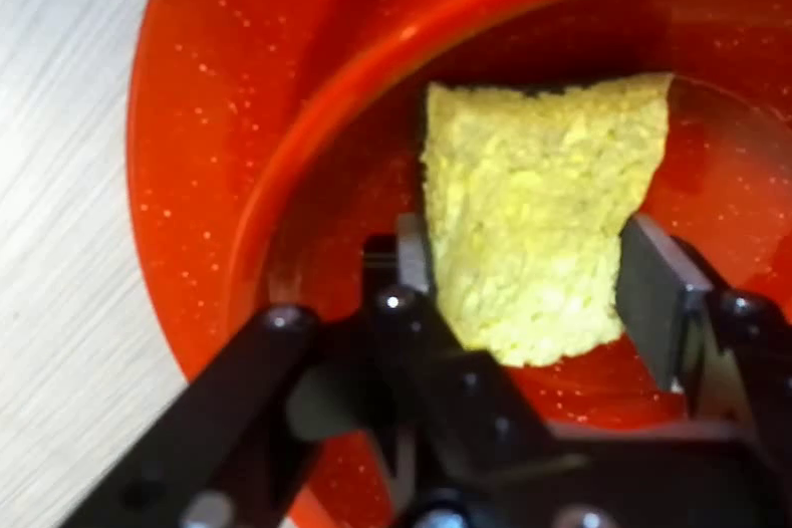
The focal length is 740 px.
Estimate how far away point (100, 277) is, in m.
0.213
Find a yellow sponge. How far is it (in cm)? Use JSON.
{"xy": [540, 161], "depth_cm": 15.2}
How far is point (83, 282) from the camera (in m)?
0.215
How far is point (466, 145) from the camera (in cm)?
14.9
